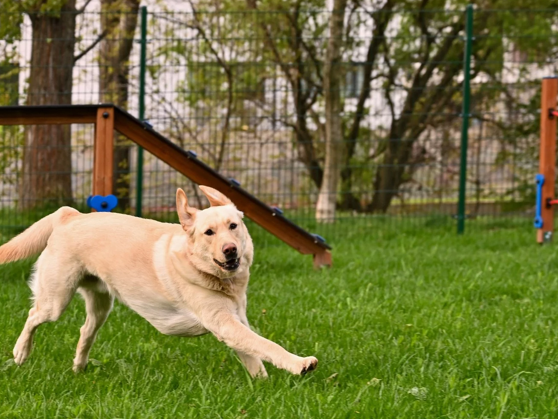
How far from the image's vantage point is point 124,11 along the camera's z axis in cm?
1277

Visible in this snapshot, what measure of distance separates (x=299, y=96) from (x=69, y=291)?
25.4ft

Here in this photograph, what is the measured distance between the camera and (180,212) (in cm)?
457

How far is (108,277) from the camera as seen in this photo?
469 centimetres

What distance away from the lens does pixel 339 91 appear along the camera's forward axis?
12.2 metres

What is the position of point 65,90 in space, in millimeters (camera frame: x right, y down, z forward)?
(-2602, -1448, 11366)

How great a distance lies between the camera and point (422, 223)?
1180 centimetres

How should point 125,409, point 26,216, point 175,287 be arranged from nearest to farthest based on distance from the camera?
point 125,409, point 175,287, point 26,216

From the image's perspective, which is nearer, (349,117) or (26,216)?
(26,216)

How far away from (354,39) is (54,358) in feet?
26.6

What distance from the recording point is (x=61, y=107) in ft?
24.9

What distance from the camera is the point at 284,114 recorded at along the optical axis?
1160 cm

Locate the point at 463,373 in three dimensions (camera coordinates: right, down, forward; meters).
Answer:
(0.89, 0.79, 4.53)

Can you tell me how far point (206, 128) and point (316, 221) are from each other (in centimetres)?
175

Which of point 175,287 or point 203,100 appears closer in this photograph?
point 175,287

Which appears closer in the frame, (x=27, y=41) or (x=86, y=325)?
(x=86, y=325)

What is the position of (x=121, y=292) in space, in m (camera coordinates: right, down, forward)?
(-0.79, 0.41, 4.67)

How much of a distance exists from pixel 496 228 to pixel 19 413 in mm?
9153

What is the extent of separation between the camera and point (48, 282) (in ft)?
15.6

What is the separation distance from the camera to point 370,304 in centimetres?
633

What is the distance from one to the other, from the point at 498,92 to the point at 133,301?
28.6ft

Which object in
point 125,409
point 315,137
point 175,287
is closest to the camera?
point 125,409

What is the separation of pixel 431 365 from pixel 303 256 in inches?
186
